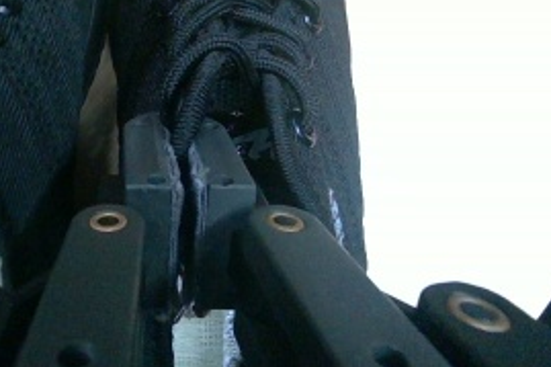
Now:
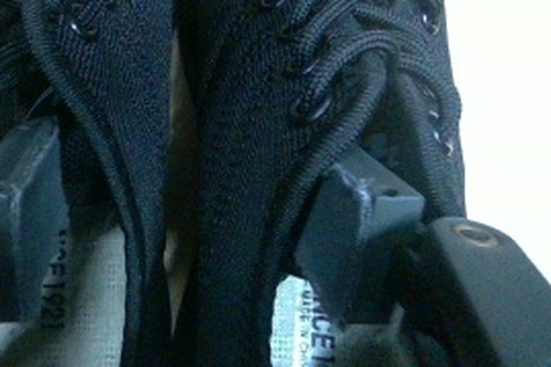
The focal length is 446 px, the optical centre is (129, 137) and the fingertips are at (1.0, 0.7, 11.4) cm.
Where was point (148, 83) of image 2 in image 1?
[43, 111]
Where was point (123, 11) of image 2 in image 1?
[15, 46]
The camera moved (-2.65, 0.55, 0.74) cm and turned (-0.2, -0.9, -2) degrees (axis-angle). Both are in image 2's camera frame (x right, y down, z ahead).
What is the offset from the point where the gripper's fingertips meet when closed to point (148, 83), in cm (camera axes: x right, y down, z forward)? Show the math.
Same point in image 1: (43, 111)
Lens distortion: small
Without the rotation = (43, 111) rotated by (0.2, 0.9, 2) degrees = (51, 107)
Shift in x = 51 - 148 = -97 px
Pixels from centre = 51 - 129 = -78 px
Depth = (focal length * move right - pixels from centre * move ahead) / shift = (446 * (-2.65) - (-78) * 0.74) / (-97) = (-1181.9 - (-57.72)) / (-97) = -1124.18 / (-97) = 11.6 cm
Right of the camera = (x - centre x) * depth / focal length = (148 - 129) * 11.6 / 446 = 0.5 cm
Down from the camera = (y - centre y) * depth / focal length = (83 - 137) * 11.6 / 446 = -1.4 cm
From the fingertips = (right, down, depth) - fingertips = (0.5, -1.4, 11.6) - (1.0, 0.7, 11.4) = (-0.5, -2.1, 0.2) cm
Between the fingers? no
